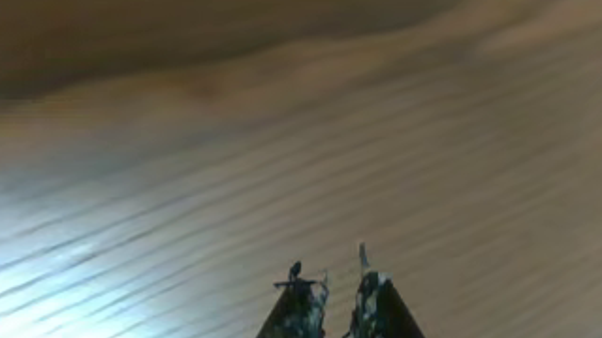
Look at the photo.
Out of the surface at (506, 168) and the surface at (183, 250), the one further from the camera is the surface at (506, 168).
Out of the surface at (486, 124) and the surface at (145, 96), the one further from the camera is the surface at (486, 124).
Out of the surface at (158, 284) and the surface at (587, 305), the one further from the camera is the surface at (587, 305).
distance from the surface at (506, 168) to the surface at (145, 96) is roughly 11 cm
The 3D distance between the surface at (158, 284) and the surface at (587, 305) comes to 15 cm.
